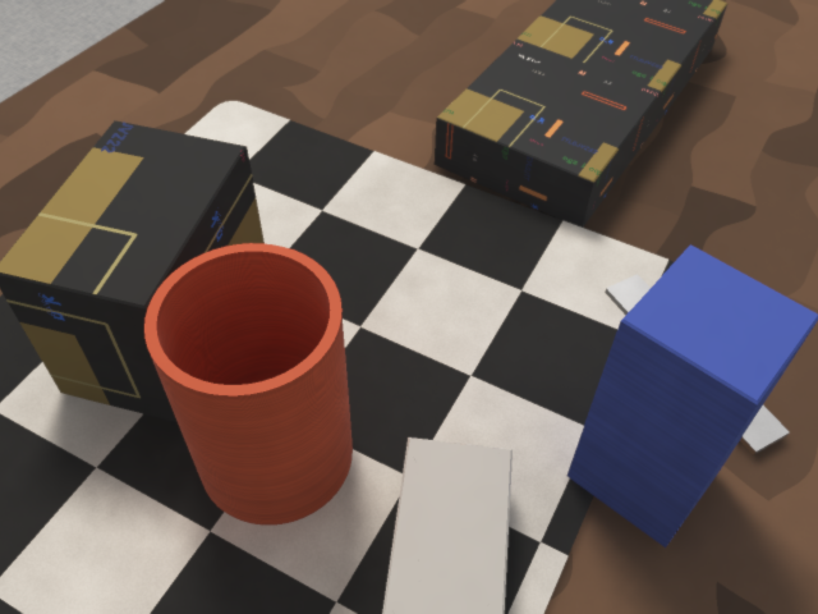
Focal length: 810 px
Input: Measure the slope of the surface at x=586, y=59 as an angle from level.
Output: approx. 0 degrees
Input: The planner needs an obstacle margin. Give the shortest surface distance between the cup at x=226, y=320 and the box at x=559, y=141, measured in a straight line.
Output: approx. 6.4 inches
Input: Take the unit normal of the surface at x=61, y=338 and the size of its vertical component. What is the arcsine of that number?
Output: approx. 0 degrees
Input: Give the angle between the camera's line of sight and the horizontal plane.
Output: approx. 51 degrees
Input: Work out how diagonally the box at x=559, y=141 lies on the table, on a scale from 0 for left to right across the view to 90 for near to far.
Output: approx. 57 degrees
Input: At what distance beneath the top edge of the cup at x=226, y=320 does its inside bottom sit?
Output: approx. 3.5 inches
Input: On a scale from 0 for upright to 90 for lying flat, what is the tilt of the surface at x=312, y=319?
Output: approx. 0 degrees
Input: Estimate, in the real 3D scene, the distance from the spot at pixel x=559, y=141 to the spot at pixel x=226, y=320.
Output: approx. 8.2 inches
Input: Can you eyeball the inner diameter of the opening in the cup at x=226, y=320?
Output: approx. 2.2 inches
